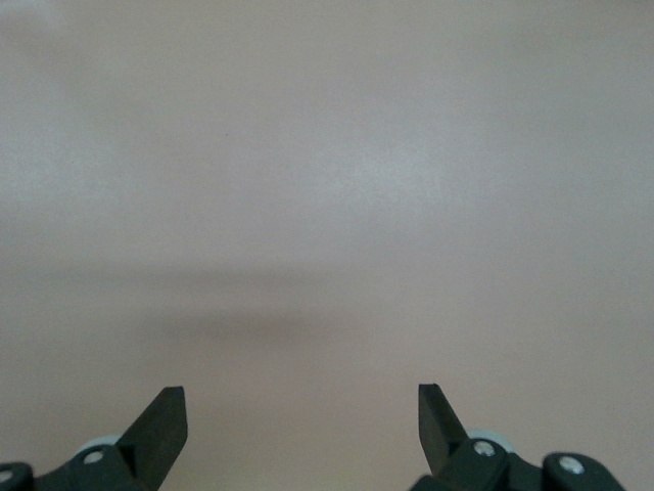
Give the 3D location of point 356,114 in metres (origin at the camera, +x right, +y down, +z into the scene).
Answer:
(0.041, -0.205, 0.608)

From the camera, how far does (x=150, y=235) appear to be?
24.47 inches

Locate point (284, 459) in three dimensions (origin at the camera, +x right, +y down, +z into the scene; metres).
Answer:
(-0.075, 0.357, 0.659)

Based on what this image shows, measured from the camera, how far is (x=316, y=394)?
0.649 meters

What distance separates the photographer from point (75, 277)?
626 mm

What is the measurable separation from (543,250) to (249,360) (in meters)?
0.505

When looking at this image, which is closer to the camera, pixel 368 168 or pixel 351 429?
pixel 368 168

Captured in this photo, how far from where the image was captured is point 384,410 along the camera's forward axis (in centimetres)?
65.3

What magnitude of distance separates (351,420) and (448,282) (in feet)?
0.914

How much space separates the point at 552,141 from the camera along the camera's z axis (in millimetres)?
615

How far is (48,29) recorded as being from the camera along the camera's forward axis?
592mm

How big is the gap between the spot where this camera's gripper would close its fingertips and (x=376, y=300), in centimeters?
48.0

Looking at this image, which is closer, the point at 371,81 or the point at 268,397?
the point at 371,81

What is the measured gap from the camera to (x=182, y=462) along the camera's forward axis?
25.85 inches

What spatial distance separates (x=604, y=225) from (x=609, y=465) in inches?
16.12

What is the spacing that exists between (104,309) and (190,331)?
142 mm

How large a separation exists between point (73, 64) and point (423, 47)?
535mm

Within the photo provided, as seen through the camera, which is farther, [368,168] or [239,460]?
[239,460]

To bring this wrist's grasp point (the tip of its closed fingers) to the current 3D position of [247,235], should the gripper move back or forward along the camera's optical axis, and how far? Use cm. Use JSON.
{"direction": "forward", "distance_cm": 46.0}

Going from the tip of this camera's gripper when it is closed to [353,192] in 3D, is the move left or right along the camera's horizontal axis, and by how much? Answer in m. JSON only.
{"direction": "right", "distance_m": 0.047}

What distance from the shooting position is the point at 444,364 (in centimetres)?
64.7

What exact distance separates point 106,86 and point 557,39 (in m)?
0.694

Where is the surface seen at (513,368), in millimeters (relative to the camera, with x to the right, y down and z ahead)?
(304, 201, 649)

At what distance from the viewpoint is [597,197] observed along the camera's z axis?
624mm

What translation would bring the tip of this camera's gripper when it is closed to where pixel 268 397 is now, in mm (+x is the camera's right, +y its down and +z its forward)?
(-90, 187, 485)
